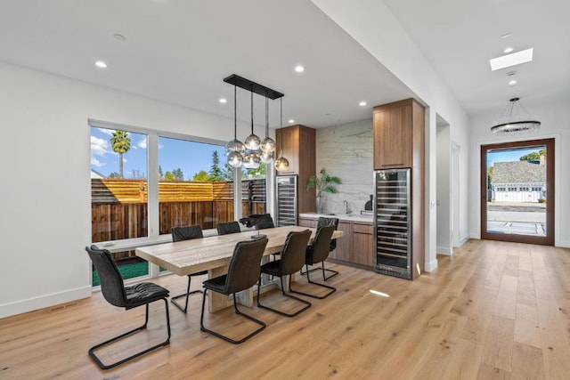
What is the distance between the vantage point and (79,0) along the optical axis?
202 cm

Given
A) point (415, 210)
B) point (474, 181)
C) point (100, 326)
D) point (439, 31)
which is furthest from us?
point (474, 181)

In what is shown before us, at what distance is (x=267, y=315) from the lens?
291 centimetres

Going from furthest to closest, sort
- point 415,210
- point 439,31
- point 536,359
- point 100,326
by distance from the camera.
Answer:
point 415,210 > point 439,31 > point 100,326 > point 536,359

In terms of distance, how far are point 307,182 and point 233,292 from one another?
12.0ft

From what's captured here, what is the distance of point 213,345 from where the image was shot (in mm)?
2346

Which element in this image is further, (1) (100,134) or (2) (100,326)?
(1) (100,134)

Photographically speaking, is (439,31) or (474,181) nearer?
(439,31)

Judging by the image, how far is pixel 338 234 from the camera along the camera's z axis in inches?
158

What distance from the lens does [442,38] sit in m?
3.49

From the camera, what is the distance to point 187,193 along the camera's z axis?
4.84 meters

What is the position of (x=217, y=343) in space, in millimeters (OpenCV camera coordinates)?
(-599, 1364, 2387)

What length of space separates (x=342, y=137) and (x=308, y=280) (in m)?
3.17

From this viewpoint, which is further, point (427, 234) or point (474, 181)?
point (474, 181)

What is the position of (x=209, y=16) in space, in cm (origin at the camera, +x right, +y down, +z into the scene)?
(-62, -144, 222)

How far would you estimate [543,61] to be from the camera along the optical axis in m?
4.05

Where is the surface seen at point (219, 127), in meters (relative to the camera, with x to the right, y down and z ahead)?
(-1.25, -1.19, 5.10)

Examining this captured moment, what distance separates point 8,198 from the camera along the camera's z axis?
2.98m

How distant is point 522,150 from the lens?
646 centimetres

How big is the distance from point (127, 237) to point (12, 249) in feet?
4.29

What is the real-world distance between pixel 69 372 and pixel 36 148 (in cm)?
256

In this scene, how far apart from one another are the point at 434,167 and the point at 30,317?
5.85 m

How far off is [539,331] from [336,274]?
2373 mm
